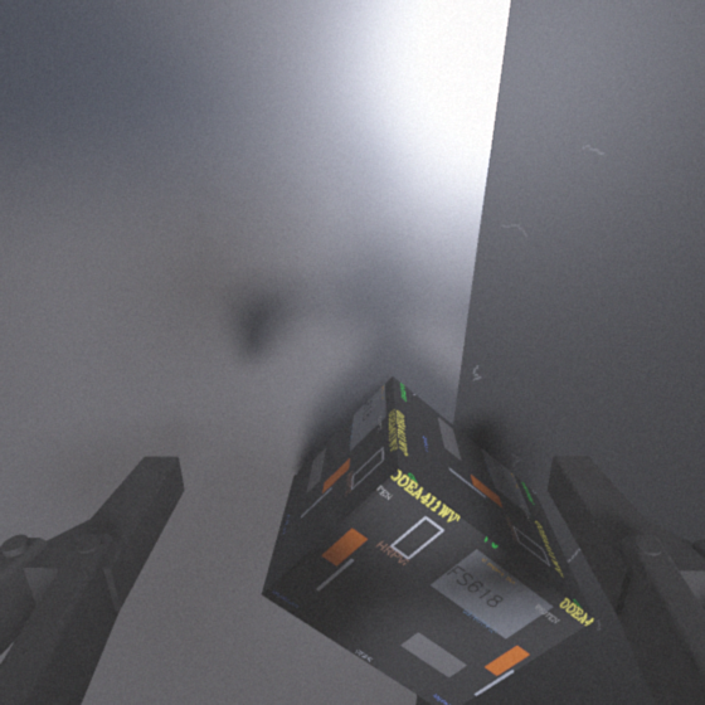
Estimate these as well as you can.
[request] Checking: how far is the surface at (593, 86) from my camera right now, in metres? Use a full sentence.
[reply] In camera coordinates, the surface at (593, 86) has a depth of 0.132 m.
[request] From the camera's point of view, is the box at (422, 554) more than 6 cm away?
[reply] yes
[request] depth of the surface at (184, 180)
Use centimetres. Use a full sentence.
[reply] The range from the camera to the surface at (184, 180) is 14.7 cm.
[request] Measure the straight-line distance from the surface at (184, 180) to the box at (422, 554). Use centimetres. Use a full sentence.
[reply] The distance of the surface at (184, 180) from the box at (422, 554) is about 12.8 cm.
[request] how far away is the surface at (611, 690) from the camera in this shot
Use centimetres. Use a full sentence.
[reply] The distance between the lens and the surface at (611, 690) is 22.2 cm.
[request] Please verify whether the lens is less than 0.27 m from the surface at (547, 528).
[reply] yes
